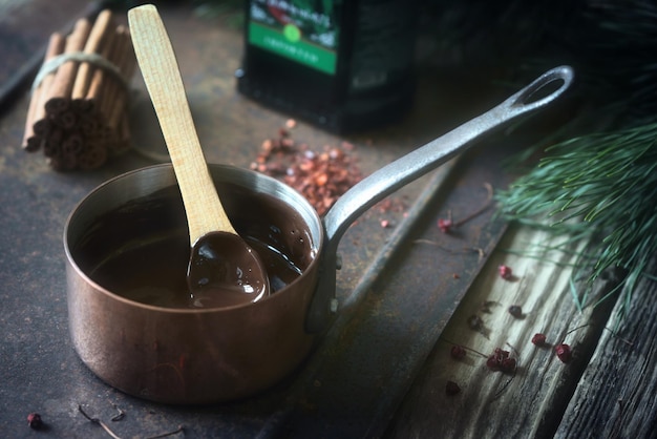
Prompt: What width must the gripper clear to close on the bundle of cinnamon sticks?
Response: About 1.7 inches

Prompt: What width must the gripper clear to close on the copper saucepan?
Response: About 3.2 inches

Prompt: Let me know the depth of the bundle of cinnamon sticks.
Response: About 20.9 inches

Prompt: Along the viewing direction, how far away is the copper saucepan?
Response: About 16.3 inches

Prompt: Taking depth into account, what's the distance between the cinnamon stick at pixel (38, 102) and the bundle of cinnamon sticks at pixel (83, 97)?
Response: About 1.0 inches

